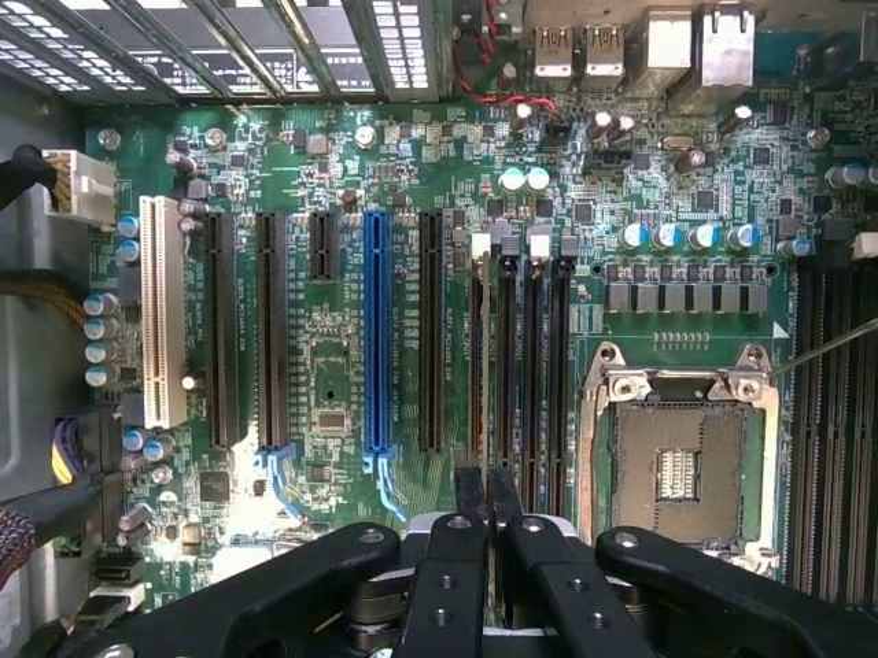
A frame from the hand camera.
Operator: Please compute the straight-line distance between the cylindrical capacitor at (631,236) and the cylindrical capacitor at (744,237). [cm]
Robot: 4.0 cm
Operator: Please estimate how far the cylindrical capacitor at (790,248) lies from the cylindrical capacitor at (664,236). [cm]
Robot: 4.7 cm
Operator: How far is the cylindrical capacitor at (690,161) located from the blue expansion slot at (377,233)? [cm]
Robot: 11.6 cm
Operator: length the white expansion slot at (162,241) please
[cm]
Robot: 8.3 cm
